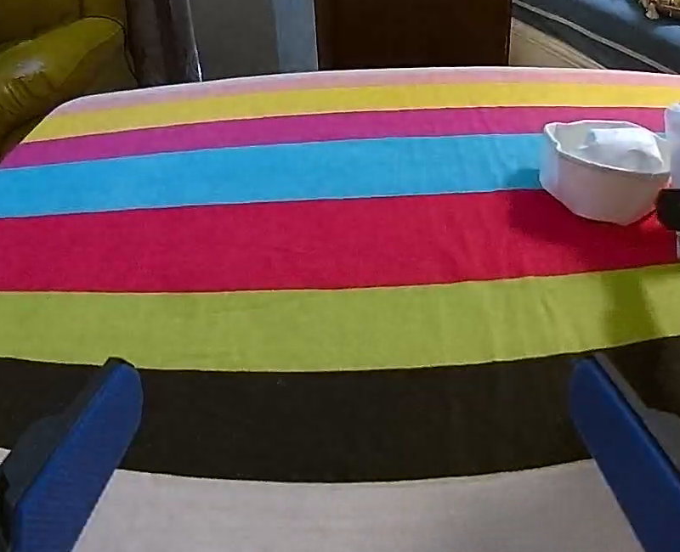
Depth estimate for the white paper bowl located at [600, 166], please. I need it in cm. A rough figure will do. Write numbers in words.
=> Twenty-two centimetres
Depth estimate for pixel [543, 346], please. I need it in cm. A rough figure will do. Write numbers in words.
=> Nineteen centimetres
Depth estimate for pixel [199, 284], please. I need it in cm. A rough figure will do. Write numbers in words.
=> Twenty-three centimetres
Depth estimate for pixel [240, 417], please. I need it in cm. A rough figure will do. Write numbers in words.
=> Eighteen centimetres
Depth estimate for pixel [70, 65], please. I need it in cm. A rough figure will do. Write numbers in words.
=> Seventy-nine centimetres
